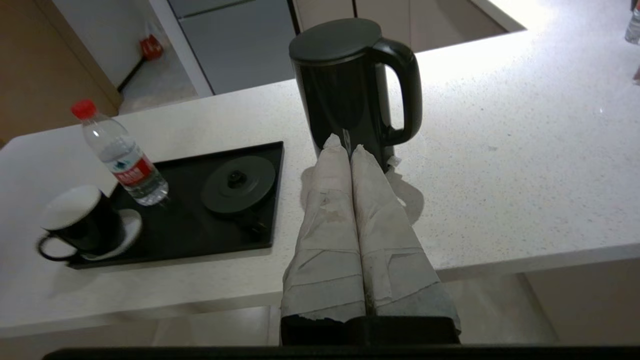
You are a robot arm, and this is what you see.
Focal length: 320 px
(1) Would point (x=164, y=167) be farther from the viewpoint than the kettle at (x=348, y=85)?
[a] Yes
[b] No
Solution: a
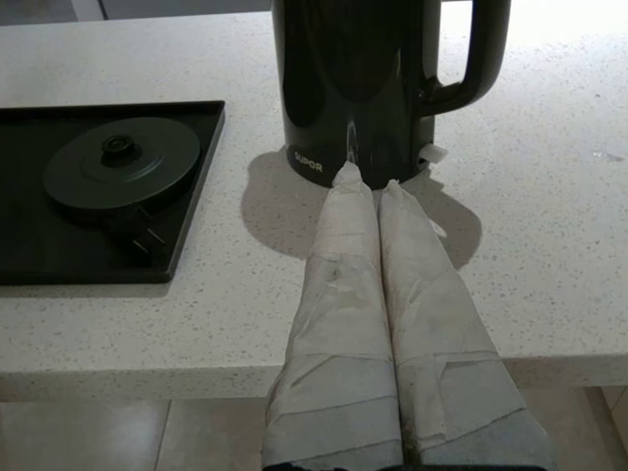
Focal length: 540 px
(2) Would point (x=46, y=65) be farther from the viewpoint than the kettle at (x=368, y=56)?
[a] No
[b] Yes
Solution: b
